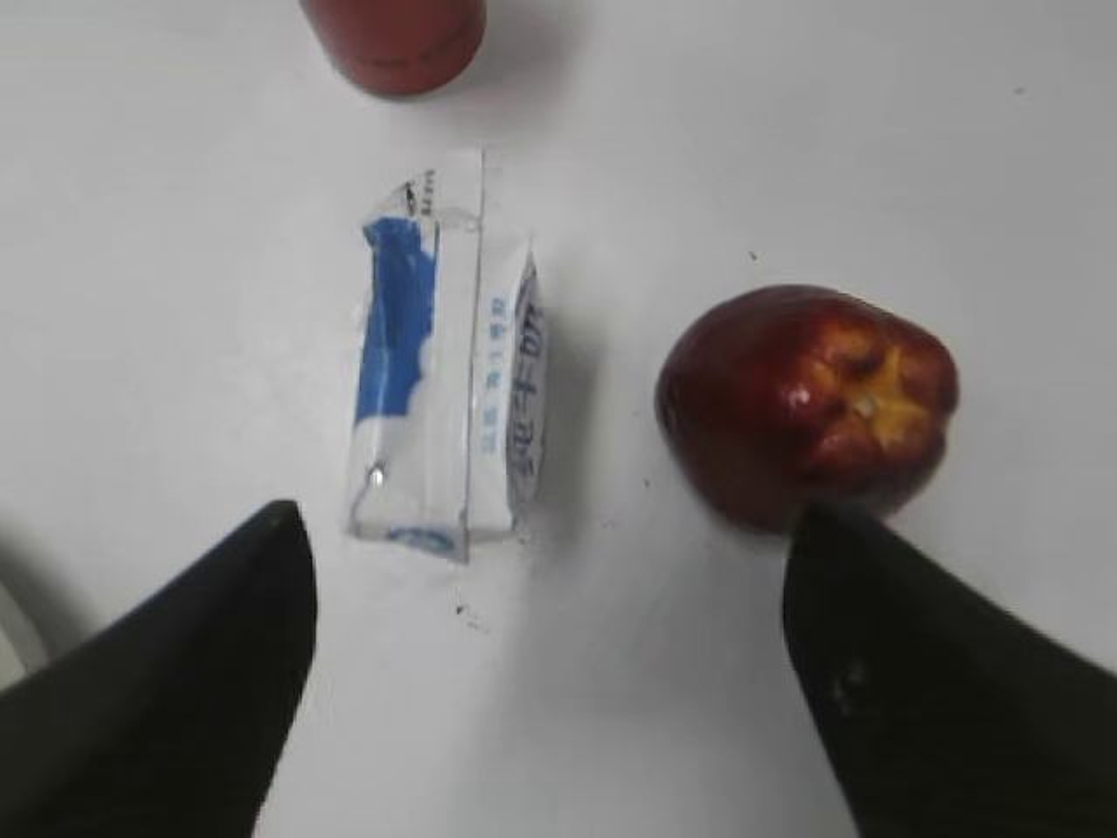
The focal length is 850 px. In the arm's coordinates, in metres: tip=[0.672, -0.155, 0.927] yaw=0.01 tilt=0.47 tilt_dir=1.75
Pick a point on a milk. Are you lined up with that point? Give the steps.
Milk: pixel (447, 400)
Going straight down, the gripper lands at: (582, 491)
Gap right in the picture ≈ -0.021 m
Gap up in the picture ≈ 0.024 m
Picture right, in the arm's axes = (cos(yaw), sin(yaw)) = (cos(0.01), sin(0.01)) = (1.000, 0.010)
Picture up, in the arm's axes = (-sin(yaw), cos(yaw)) = (-0.010, 1.000)
Move = gap right × picture right + gap up × picture up = -0.021 × (1.000, 0.010) + 0.024 × (-0.010, 1.000) = (-0.021, 0.024) m
Goal = tip + move = (0.672, -0.155) + (-0.021, 0.024) = (0.651, -0.131) m
Distance to move = √((-0.021)² + 0.024²) = 0.032 m
Lined up (within 0.02 m)? 0.032 ≥ 0.02, so no
